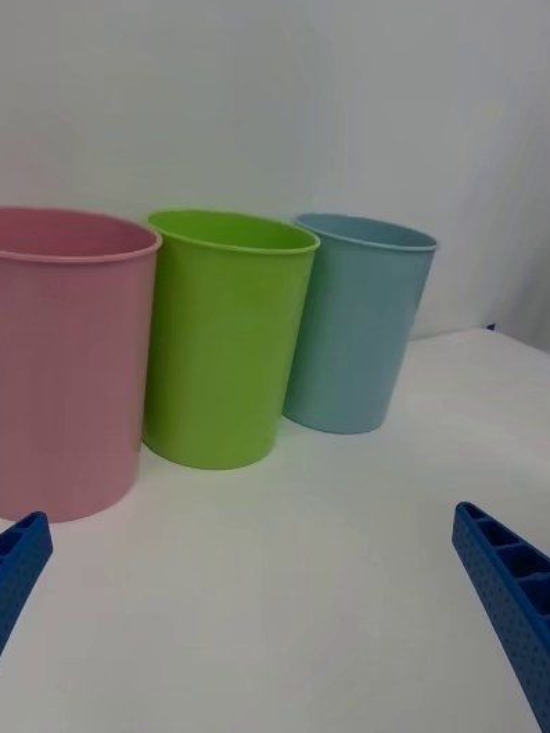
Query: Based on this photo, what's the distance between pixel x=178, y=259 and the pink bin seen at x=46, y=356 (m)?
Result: 0.142 meters
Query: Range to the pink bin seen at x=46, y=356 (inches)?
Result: 14.7 inches
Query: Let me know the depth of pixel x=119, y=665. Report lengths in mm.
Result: 329 millimeters
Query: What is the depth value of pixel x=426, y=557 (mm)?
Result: 459 millimeters
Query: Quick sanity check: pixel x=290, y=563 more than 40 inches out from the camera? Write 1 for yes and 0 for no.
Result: 0
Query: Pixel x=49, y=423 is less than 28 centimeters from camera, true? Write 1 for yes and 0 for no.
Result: 0
